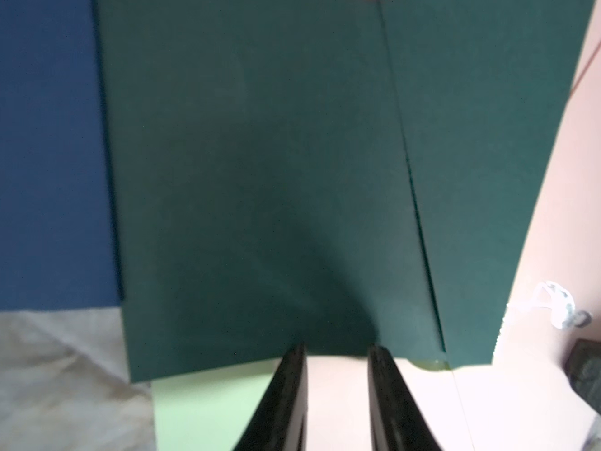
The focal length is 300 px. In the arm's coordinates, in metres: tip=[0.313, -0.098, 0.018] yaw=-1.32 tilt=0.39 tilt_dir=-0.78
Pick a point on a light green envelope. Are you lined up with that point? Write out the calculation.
Light green envelope: at (202, 410)
Spot straight below the gripper: (336, 352)
Offset right in the picture ≈ -0.042 m
Offset up in the picture ≈ -0.014 m
Picture right, in the arm's axes = (cos(yaw), sin(yaw)) = (cos(-1.32), sin(-1.32)) = (0.248, -0.969)
Picture up, in the arm's axes = (-sin(yaw), cos(yaw)) = (0.969, 0.248)
Move = offset right × picture right + offset up × picture up = -0.042 × (0.248, -0.969) + (-0.014) × (0.969, 0.248) = (-0.024, 0.037) m
Goal = tip + move = (0.313, -0.098) + (-0.024, 0.037) = (0.289, -0.061) m
Distance to move = √((-0.024)² + 0.037²) = 0.044 m
Lined up (within 0.02 m)? 0.044 ≥ 0.02, so no
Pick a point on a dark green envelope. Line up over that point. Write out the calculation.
Dark green envelope: at (262, 167)
Spot straight below the gripper: (336, 352)
Offset right in the picture ≈ -0.019 m
Offset up in the picture ≈ 0.058 m
Picture right, in the arm's axes = (cos(yaw), sin(yaw)) = (cos(-1.32), sin(-1.32)) = (0.248, -0.969)
Picture up, in the arm's axes = (-sin(yaw), cos(yaw)) = (0.969, 0.248)
Move = offset right × picture right + offset up × picture up = -0.019 × (0.248, -0.969) + 0.058 × (0.969, 0.248) = (0.051, 0.033) m
Goal = tip + move = (0.313, -0.098) + (0.051, 0.033) = (0.364, -0.065) m
Distance to move = √(0.051² + 0.033²) = 0.061 m
Lined up before the move (within 0.02 m)? 0.061 ≥ 0.02, so no
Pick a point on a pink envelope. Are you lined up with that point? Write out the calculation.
Pink envelope: at (567, 213)
Spot straight below the gripper: (336, 352)
Offset right in the picture ≈ 0.086 m
Offset up in the picture ≈ 0.036 m
Picture right, in the arm's axes = (cos(yaw), sin(yaw)) = (cos(-1.32), sin(-1.32)) = (0.248, -0.969)
Picture up, in the arm's axes = (-sin(yaw), cos(yaw)) = (0.969, 0.248)
Move = offset right × picture right + offset up × picture up = 0.086 × (0.248, -0.969) + 0.036 × (0.969, 0.248) = (0.056, -0.074) m
Goal = tip + move = (0.313, -0.098) + (0.056, -0.074) = (0.369, -0.172) m
Distance to move = √(0.056² + (-0.074)²) = 0.093 m
Lined up (within 0.02 m)? 0.093 ≥ 0.02, so no
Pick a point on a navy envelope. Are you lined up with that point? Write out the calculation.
Navy envelope: at (5, 119)
Spot straight below the gripper: (336, 352)
Offset right in the picture ≈ -0.067 m
Offset up in the picture ≈ 0.070 m
Picture right, in the arm's axes = (cos(yaw), sin(yaw)) = (cos(-1.32), sin(-1.32)) = (0.248, -0.969)
Picture up, in the arm's axes = (-sin(yaw), cos(yaw)) = (0.969, 0.248)
Move = offset right × picture right + offset up × picture up = -0.067 × (0.248, -0.969) + 0.070 × (0.969, 0.248) = (0.051, 0.082) m
Goal = tip + move = (0.313, -0.098) + (0.051, 0.082) = (0.364, -0.016) m
Distance to move = √(0.051² + 0.082²) = 0.097 m
Lined up (within 0.02 m)? 0.097 ≥ 0.02, so no
